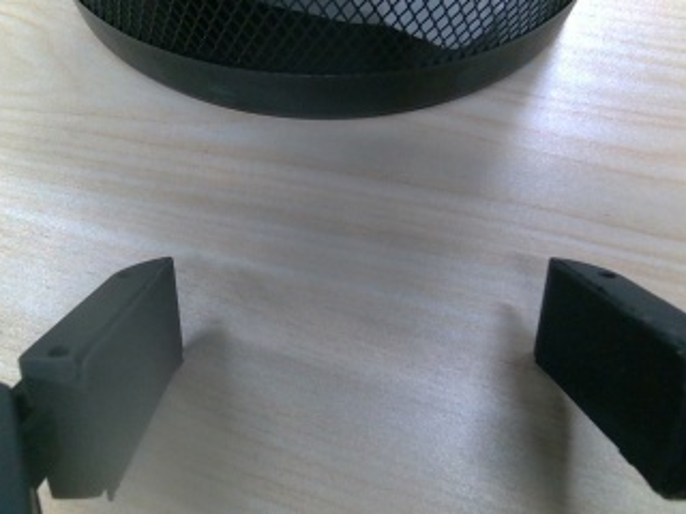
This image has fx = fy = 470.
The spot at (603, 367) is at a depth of 7.7 cm.
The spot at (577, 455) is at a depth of 10.0 cm.
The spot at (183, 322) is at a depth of 10.8 cm.
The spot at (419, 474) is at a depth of 9.6 cm.
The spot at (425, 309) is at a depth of 11.4 cm.
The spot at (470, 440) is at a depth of 10.0 cm.
